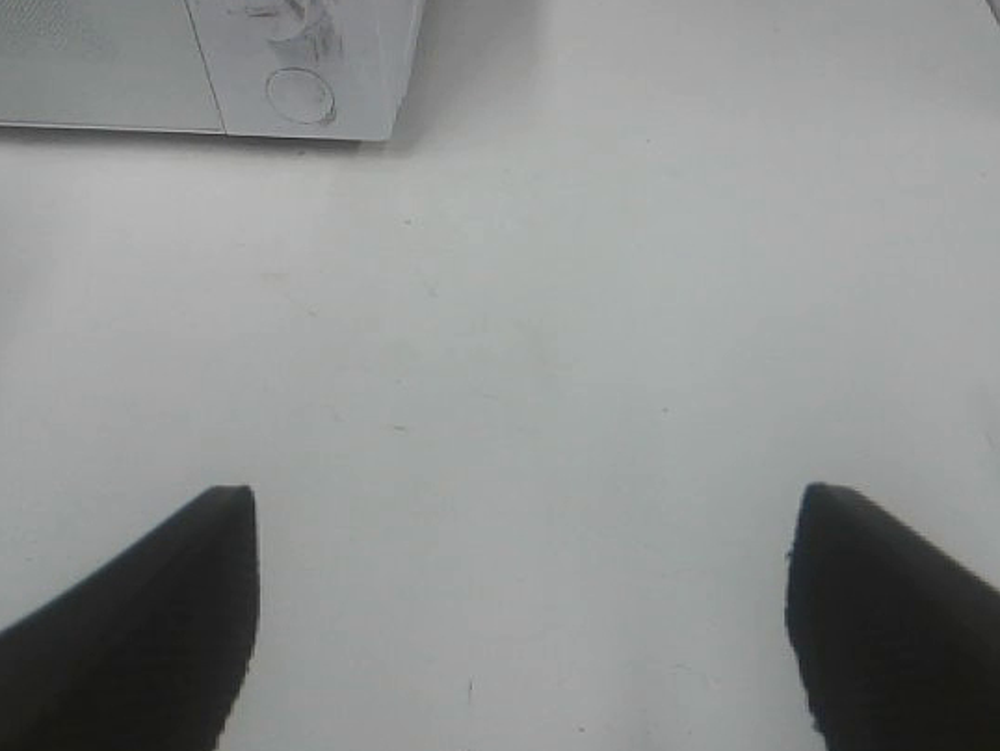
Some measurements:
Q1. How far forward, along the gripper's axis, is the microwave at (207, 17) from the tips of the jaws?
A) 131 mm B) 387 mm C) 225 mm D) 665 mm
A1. B

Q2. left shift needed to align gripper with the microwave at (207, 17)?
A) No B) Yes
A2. B

